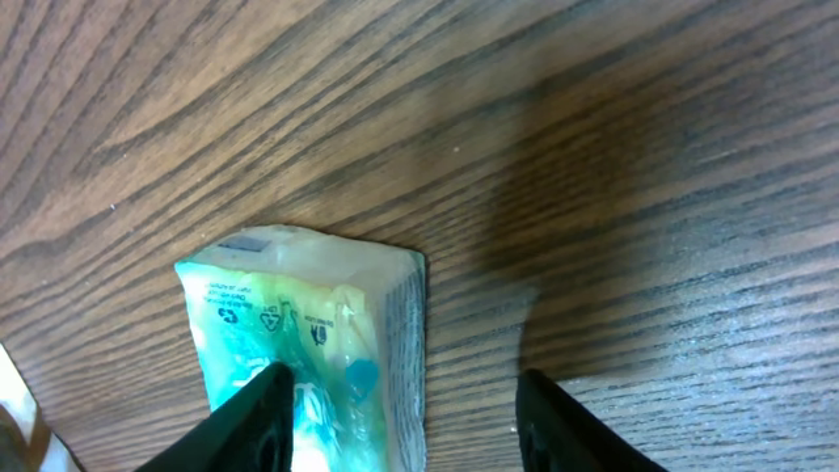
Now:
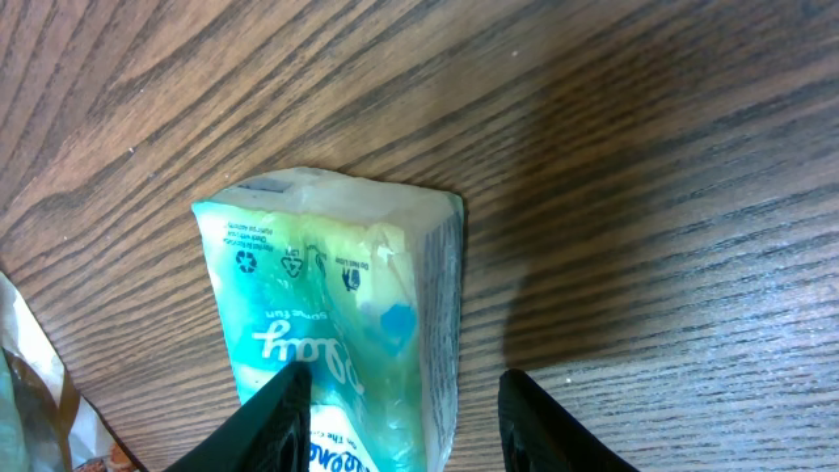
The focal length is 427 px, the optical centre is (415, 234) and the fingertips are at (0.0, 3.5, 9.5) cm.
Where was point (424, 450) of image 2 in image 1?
out of view
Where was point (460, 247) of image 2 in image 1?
[422, 300]
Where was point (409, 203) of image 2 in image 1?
[372, 264]
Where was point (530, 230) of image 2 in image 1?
[492, 290]
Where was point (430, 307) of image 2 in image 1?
[393, 357]
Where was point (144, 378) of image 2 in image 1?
[118, 416]
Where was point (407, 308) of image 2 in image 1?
[368, 362]
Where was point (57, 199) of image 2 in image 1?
[37, 247]
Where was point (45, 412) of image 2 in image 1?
[14, 450]
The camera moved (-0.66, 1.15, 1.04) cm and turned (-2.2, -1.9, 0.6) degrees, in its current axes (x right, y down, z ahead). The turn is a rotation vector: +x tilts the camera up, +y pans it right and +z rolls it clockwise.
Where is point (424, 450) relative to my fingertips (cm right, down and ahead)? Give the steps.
Match in image 1: out of view, so can't triangulate
Estimated depth ≈ 9.1 cm
Right of the camera = (x − centre x) × depth ÷ focal length = (424 − 415) × 9.1 ÷ 427 = 0.2 cm
Down from the camera = (y − centre y) × depth ÷ focal length = (450 − 234) × 9.1 ÷ 427 = 4.6 cm
From the fingertips = (right, down, depth) − fingertips = (0.2, 4.6, 9.1) − (0.0, 3.5, 9.5) = (0.2, 1.1, -0.4) cm
Is that point where the fingertips would close? yes
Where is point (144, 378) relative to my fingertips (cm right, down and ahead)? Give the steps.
Match in image 1: (118, 416)
Lens distortion: small
With the camera's turn undone = (118, 416) rotated by (2.2, 1.9, -0.6) degrees = (145, 396)
Shift in y = 396 − 378 = 18 px
Pixels from centre = 396 − 234 = 162 px
Depth = (focal length × move down − pixels from centre × move ahead) ÷ shift = (427 × 1.15 − 162 × 1.04) ÷ 18 = (491.05 − 168.48) ÷ 18 = 322.57 ÷ 18 = 17.9 cm
Right of the camera ≈ -11.5 cm
Down from the camera ≈ 6.1 cm
From the fingertips = (right, down, depth) − fingertips = (-11.5, 6.1, 17.9) − (0.0, 3.5, 9.5) = (-11.5, 2.6, 8.4) cm
Is that point where the fingertips would close? no
